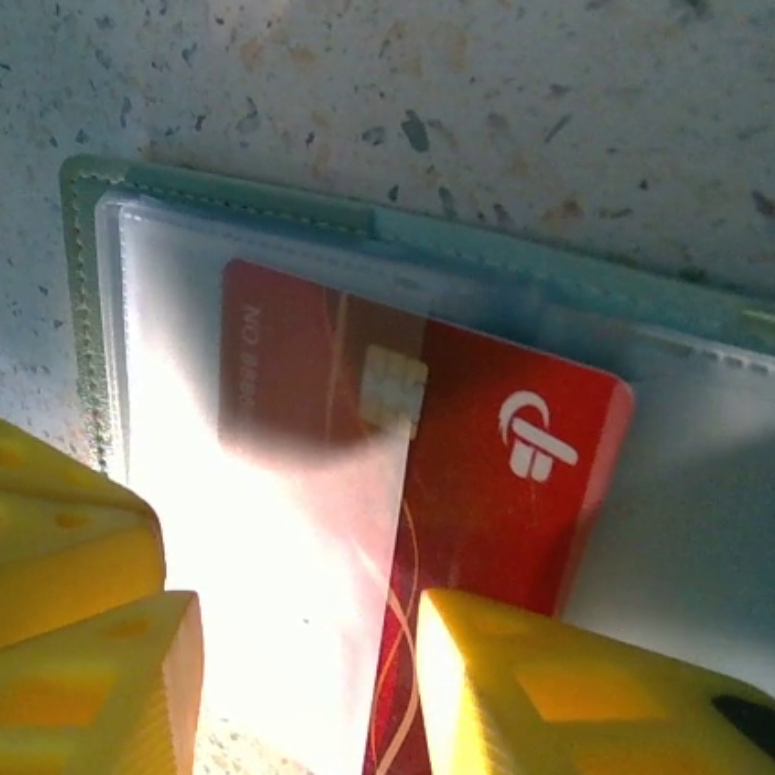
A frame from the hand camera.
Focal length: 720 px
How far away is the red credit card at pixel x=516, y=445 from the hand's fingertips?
About 0.036m
